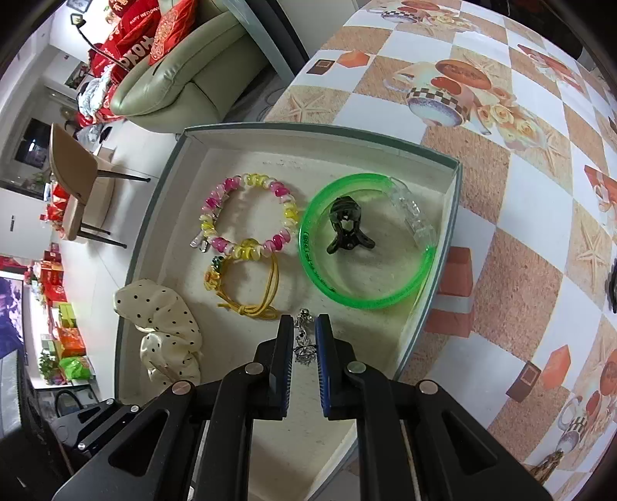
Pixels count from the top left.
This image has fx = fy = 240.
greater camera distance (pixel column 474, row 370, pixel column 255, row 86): pixel column 255, row 86
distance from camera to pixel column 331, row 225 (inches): 5.5
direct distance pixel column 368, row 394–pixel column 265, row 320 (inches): 3.7
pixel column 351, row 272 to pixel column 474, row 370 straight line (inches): 3.9
